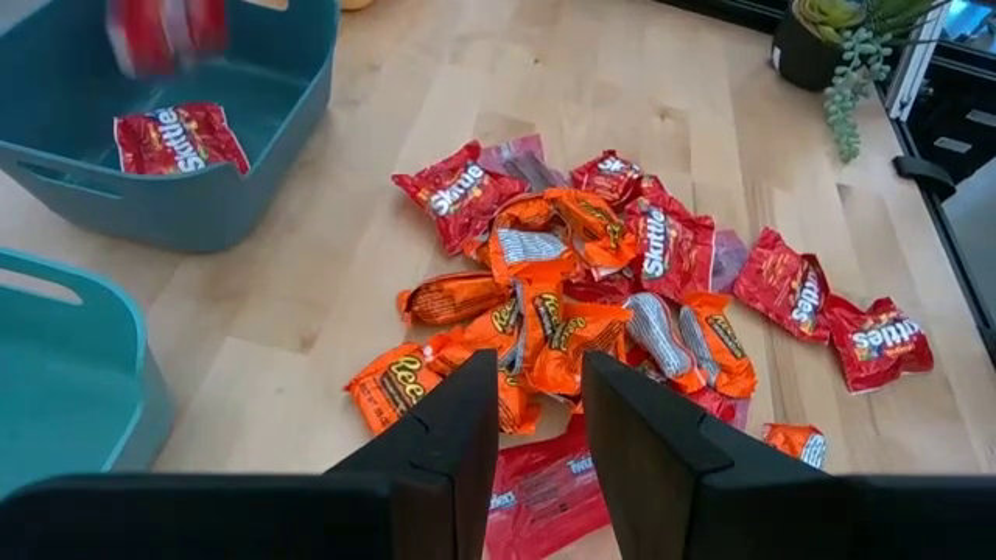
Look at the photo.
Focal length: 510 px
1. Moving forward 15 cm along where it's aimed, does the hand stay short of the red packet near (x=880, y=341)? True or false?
true
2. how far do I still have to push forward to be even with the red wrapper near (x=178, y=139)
Depth-wise, along the approach, the red wrapper near (x=178, y=139) lies in front of the fingers by 24.6 cm.
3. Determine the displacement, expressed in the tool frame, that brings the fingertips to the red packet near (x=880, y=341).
The fingertips will meet the red packet near (x=880, y=341) after a gripper-frame move of 24.7 cm right, 9.6 cm down and 21.2 cm forward.
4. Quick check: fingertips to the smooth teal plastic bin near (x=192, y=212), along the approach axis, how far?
The smooth teal plastic bin near (x=192, y=212) lies ahead of the gripper tips, along the gripper axis, by 16.3 cm.
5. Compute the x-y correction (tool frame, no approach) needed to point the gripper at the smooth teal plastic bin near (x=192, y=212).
The planar move that aligns the end effector with the smooth teal plastic bin near (x=192, y=212) is 17.3 cm left and 0.2 cm up.
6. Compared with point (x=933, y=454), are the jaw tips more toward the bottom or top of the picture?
The jaw tips are closer to the top edge than point (x=933, y=454).
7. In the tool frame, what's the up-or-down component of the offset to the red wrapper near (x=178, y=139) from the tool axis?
Relative to where the jaws point in the wrist view, the red wrapper near (x=178, y=139) is 3.4 cm up.
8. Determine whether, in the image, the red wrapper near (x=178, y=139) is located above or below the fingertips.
In the image, the red wrapper near (x=178, y=139) is above the fingertips.
